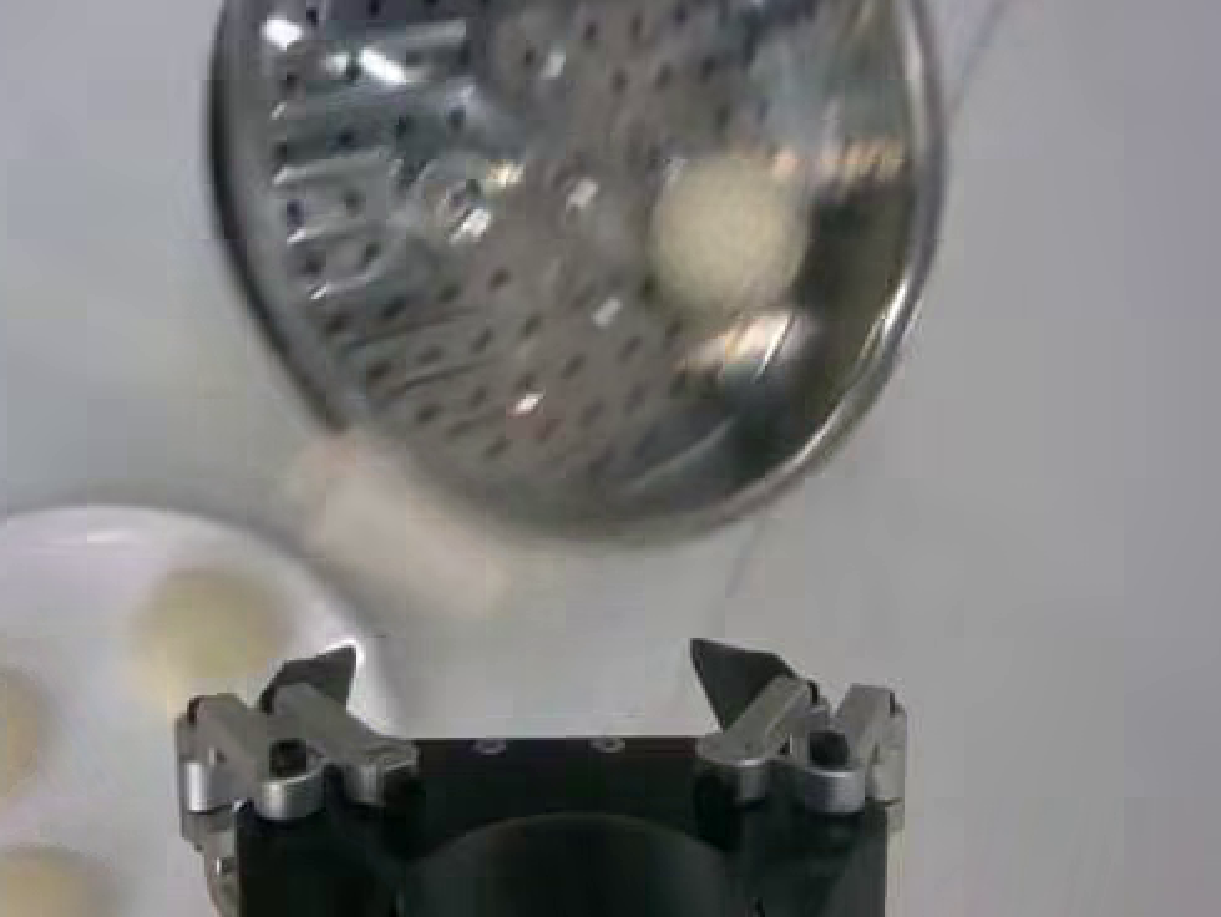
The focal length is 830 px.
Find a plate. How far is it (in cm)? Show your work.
Pixel: (23, 596)
Edges: (69, 509), (69, 848)
Span in pixels = 848 − 509 = 339 px
True span ≈ 18.2 cm
Depth = focal length × true span ÷ span in pixels = 830 × 18.2 ÷ 339 = 44.6 cm
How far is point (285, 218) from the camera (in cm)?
32.0
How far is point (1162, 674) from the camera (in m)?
0.706
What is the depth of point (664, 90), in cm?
37.4
